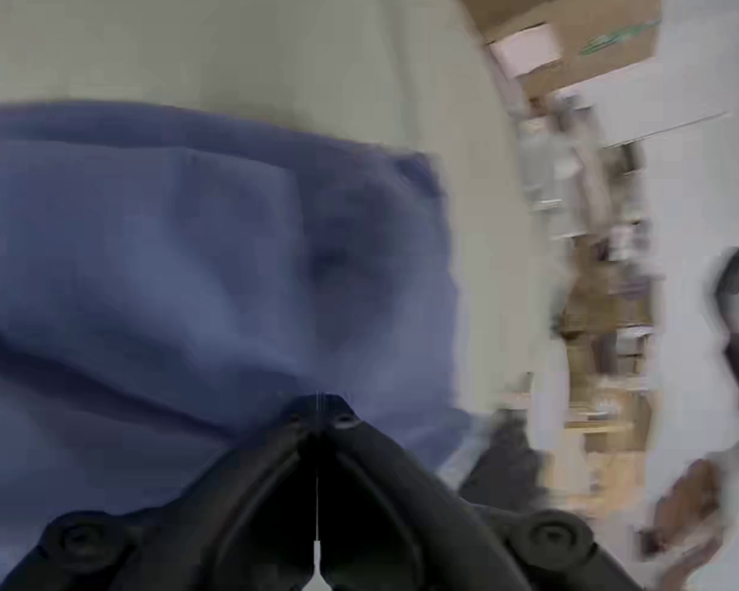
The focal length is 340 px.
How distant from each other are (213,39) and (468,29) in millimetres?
645

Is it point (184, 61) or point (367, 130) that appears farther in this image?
point (367, 130)

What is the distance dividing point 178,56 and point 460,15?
668 millimetres

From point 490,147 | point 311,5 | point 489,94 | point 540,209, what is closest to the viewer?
point 311,5

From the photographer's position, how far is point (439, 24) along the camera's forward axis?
1.186 ft

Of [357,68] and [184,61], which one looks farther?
[357,68]

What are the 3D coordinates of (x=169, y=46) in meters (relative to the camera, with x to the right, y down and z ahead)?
(-0.078, -0.100, 0.096)

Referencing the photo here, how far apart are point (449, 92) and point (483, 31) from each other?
425 millimetres

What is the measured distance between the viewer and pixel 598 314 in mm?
1410

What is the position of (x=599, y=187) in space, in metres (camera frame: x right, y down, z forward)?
(0.905, -0.383, 1.106)

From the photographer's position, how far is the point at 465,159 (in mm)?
328

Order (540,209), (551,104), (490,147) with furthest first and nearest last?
1. (551,104)
2. (540,209)
3. (490,147)

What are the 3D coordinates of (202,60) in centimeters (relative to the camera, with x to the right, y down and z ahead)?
(-6.7, -9.8, 10.8)

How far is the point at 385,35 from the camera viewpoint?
229 mm

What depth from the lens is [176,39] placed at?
0.098m

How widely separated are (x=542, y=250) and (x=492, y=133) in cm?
27.9

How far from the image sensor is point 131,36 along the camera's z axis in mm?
83

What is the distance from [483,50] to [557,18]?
0.195m

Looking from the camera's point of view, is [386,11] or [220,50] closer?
[220,50]

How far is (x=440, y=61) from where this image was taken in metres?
0.327

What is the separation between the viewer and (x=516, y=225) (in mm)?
486

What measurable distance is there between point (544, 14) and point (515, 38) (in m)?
0.096

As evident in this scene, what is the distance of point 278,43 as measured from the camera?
140 mm
